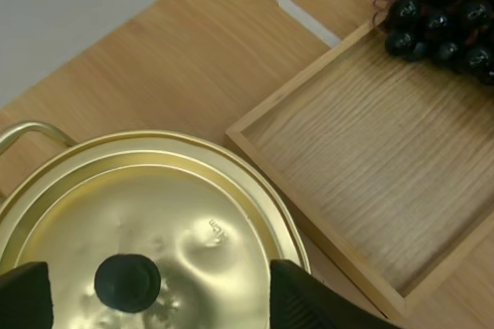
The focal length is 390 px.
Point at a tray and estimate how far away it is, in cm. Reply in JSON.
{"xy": [385, 151], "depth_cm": 27.3}
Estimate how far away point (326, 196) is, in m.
0.265
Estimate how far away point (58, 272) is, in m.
0.192
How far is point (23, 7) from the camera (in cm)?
35.3
